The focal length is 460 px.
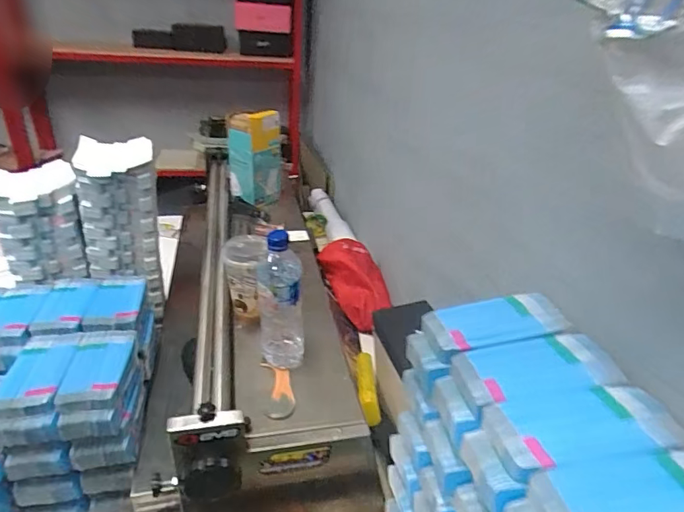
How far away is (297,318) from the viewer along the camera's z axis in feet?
2.394

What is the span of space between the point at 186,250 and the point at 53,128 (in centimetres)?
118.2

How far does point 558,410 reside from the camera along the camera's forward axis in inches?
15.59

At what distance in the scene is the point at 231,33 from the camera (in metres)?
1.888

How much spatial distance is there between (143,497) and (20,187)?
604mm

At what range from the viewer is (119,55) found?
1867 mm

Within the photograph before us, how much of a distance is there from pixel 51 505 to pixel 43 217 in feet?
1.520

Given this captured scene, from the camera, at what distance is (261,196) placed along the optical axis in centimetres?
122.4

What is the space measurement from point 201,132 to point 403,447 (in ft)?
6.085

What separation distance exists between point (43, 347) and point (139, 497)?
0.270 m

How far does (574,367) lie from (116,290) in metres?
0.756

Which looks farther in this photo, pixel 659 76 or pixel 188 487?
pixel 188 487

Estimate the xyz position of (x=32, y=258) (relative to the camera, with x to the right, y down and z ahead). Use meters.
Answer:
(-0.553, 0.005, 0.830)

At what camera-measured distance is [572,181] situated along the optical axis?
52.39 inches

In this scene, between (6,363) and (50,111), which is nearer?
(6,363)

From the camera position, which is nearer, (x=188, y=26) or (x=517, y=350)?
(x=517, y=350)

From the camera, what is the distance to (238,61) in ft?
6.729

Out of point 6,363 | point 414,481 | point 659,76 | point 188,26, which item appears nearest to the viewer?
point 659,76

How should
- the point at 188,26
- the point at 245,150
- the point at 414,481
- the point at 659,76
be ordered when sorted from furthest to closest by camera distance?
the point at 188,26, the point at 245,150, the point at 414,481, the point at 659,76

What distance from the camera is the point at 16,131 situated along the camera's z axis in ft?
6.496

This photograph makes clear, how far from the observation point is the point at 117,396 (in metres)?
0.657

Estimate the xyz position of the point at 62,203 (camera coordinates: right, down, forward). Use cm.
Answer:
(-49.5, -9.3, 82.3)

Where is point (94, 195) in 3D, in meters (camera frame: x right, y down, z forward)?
(-0.441, -0.108, 0.828)
